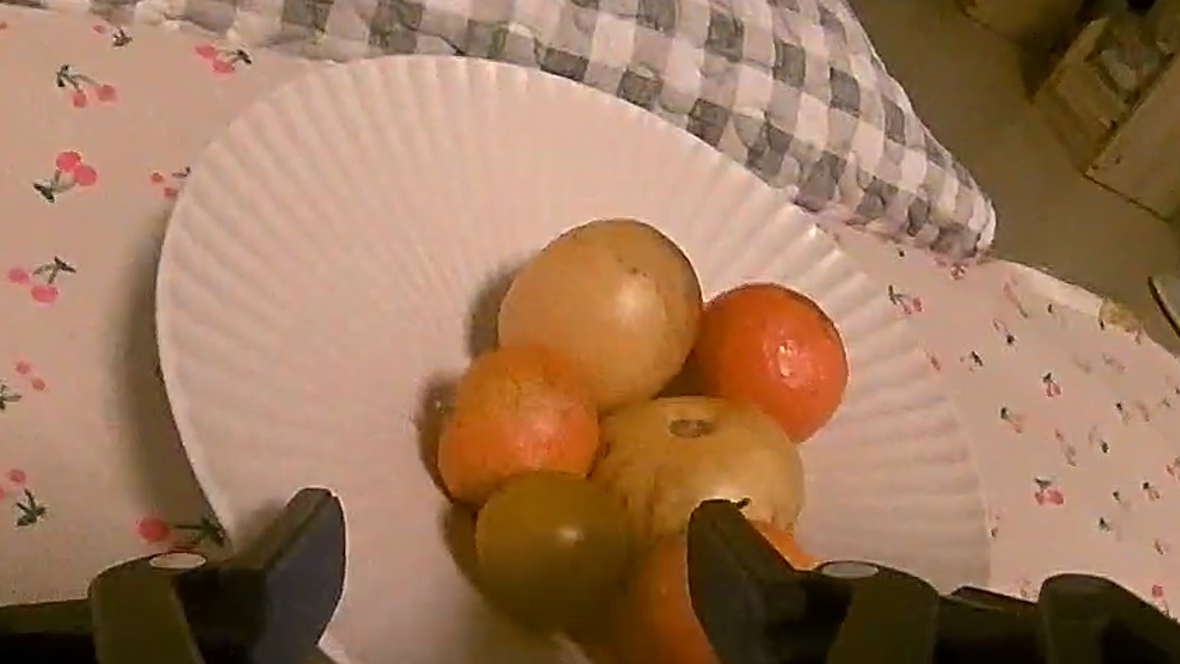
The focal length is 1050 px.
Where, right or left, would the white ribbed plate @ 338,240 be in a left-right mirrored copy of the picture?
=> right
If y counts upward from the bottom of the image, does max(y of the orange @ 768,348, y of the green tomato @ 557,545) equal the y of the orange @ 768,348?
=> yes
